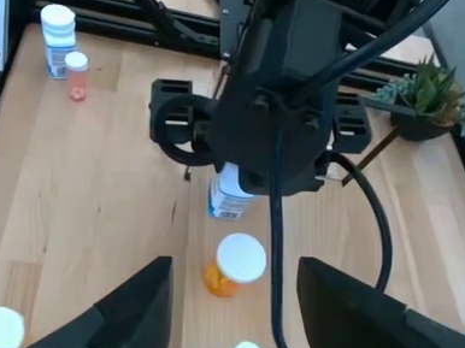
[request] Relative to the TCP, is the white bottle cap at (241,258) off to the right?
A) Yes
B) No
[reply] A) Yes
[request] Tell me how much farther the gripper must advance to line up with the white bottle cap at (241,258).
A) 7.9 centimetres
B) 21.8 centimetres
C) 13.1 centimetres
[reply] B) 21.8 centimetres
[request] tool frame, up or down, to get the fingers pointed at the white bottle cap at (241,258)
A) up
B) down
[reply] B) down
